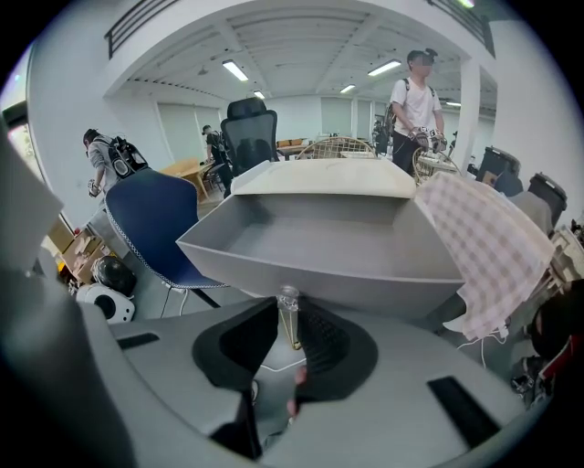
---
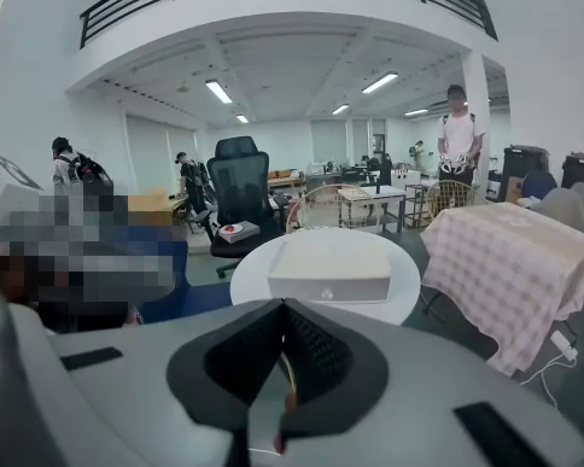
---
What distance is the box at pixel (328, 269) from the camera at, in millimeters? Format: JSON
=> {"value_mm": 354}
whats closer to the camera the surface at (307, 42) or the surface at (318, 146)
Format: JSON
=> {"value": "surface at (307, 42)"}
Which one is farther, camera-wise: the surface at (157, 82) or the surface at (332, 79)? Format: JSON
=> {"value": "surface at (332, 79)"}
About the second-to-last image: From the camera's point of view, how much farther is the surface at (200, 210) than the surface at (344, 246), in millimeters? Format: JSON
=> {"value_mm": 2110}
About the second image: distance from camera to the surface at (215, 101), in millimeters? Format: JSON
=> {"value_mm": 3719}
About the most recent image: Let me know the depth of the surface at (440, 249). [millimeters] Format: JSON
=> {"value_mm": 764}
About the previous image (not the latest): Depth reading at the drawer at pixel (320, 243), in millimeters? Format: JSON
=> {"value_mm": 173}
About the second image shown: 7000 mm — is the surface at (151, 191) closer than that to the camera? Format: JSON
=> {"value": true}
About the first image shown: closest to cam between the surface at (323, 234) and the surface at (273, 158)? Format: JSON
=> {"value": "surface at (323, 234)"}
